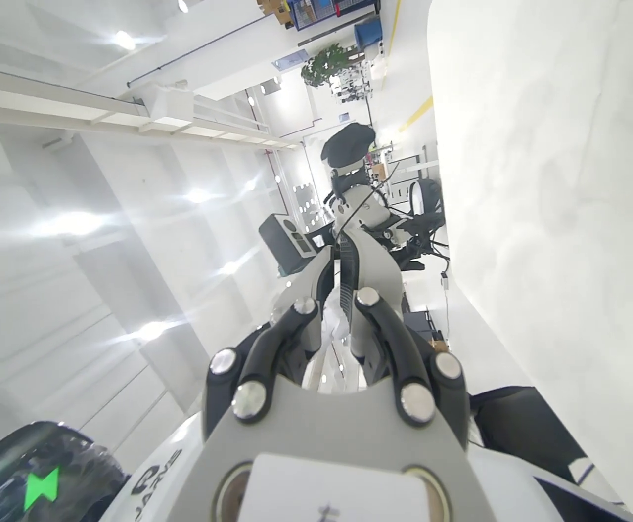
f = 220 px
| farther from camera (the surface at (114,173) vs the surface at (572,89)) | the surface at (114,173) |
| depth of the surface at (98,452) | 41 centimeters |
| the surface at (232,157) depth from viewpoint | 553 centimeters |
| distance from camera to the surface at (147,405) | 347 centimeters |
| depth reading for the surface at (155,254) | 372 centimeters |
